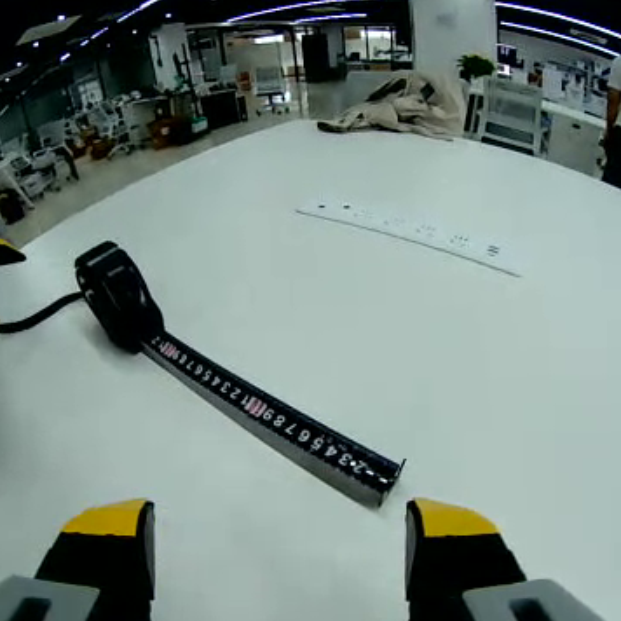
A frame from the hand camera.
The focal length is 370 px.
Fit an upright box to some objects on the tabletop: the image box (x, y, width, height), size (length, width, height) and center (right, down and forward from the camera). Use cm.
1. black tape measure: [75, 242, 328, 266]; [27.9, 4.4, 8.0]; [-7.0, 3.1, 23.3] cm

